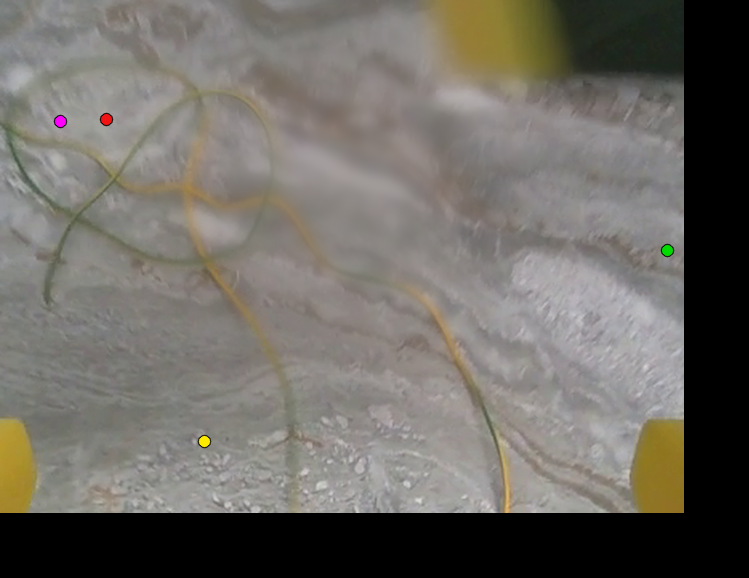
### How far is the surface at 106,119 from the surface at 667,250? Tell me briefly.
roughly 275 mm

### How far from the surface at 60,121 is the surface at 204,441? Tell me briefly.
Somewhere around 153 mm.

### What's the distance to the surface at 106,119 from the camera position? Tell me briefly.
Estimated at 276 mm.

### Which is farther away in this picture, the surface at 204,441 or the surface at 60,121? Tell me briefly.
Looks like the surface at 60,121.

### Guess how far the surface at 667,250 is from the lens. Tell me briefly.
About 314 mm from the camera.

